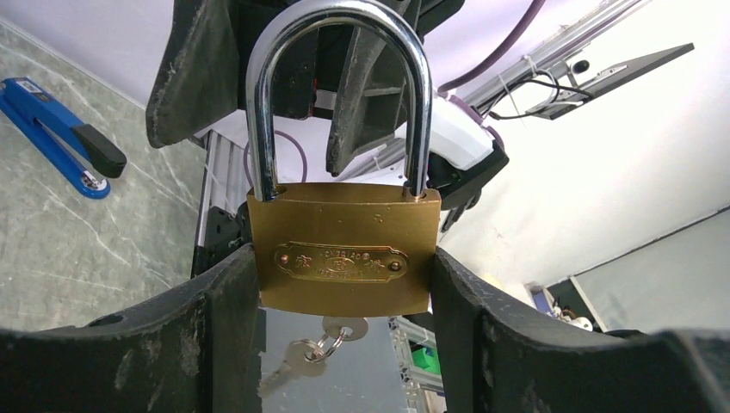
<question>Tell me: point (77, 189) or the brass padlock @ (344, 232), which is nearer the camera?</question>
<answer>the brass padlock @ (344, 232)</answer>
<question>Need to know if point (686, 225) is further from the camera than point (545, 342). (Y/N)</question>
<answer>Y</answer>
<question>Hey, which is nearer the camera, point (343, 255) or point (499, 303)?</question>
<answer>point (499, 303)</answer>
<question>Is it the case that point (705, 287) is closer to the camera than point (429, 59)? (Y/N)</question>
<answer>N</answer>
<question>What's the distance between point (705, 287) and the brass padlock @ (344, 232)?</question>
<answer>~274.8 centimetres</answer>
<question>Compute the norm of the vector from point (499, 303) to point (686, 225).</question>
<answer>~276.6 centimetres</answer>
